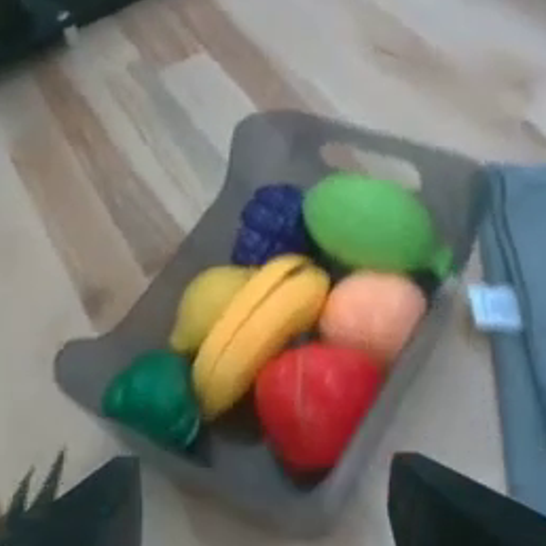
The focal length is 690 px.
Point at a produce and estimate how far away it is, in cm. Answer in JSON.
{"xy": [318, 381], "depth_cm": 31.2}
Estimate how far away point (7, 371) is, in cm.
41.9
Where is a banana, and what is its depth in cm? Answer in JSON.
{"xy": [271, 312], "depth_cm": 33.3}
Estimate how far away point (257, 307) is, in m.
0.335
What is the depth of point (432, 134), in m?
0.449
